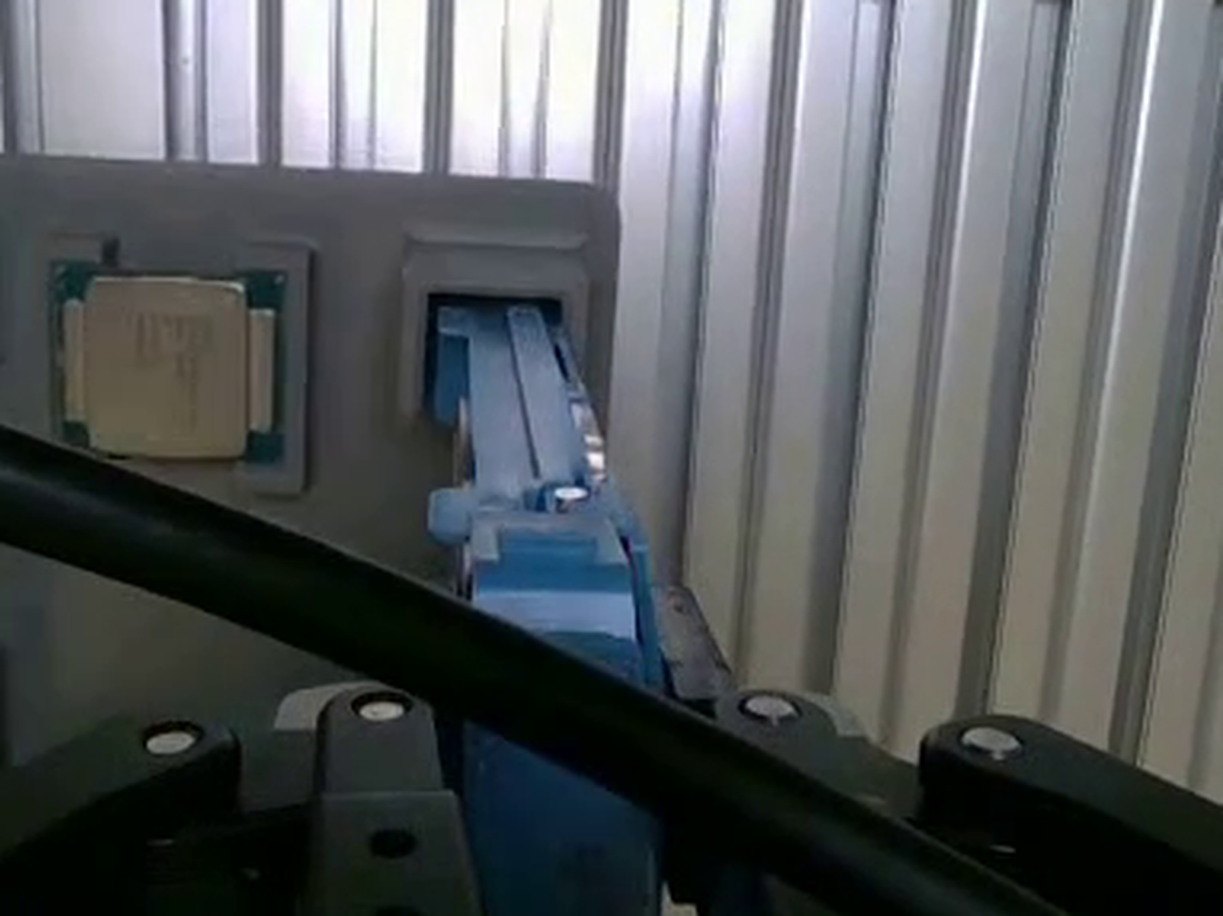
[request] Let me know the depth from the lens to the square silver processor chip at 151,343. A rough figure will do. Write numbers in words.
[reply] eleven inches
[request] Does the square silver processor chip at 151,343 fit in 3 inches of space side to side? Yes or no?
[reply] yes
